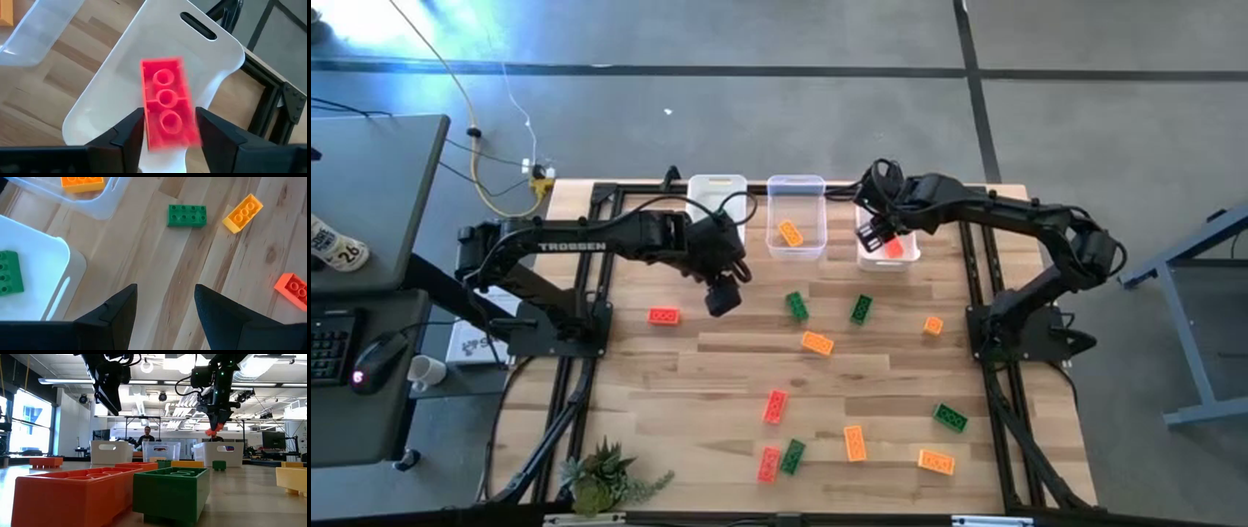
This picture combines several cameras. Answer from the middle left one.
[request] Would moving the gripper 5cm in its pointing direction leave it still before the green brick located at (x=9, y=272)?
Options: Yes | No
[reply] Yes
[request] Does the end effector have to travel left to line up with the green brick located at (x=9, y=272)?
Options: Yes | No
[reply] Yes
